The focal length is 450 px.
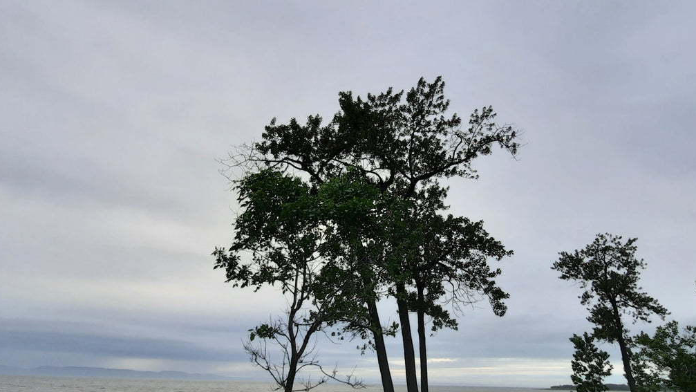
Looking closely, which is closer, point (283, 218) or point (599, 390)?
point (283, 218)

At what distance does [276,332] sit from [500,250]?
10.7 m

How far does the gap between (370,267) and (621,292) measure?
31.7 m

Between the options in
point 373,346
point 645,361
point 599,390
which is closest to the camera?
point 373,346

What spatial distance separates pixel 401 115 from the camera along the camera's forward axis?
19.4m

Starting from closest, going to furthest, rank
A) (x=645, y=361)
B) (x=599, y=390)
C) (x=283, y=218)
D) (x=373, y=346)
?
1. (x=283, y=218)
2. (x=373, y=346)
3. (x=645, y=361)
4. (x=599, y=390)

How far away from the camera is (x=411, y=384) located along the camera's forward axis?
17692mm

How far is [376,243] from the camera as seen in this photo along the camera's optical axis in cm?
1361

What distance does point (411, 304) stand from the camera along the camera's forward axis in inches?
731

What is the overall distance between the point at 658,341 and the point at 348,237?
1751 centimetres

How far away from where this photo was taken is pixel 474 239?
18.5m

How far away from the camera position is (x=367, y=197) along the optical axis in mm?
13127

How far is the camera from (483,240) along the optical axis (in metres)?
18.5

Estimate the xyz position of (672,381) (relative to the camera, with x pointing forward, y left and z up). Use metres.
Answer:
(19.04, -14.92, -8.55)

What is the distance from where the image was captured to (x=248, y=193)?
12.9 metres

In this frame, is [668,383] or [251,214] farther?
[668,383]

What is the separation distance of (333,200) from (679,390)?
19103mm

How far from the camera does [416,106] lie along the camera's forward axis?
19.4m

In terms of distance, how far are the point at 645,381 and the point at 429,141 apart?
637 inches

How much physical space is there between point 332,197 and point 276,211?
160 cm

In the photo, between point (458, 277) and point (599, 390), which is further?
point (599, 390)

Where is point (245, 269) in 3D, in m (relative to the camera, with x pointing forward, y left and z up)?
(13.25, 2.94, -2.19)

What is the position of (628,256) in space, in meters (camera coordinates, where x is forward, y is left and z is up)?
(35.57, -23.66, -5.14)
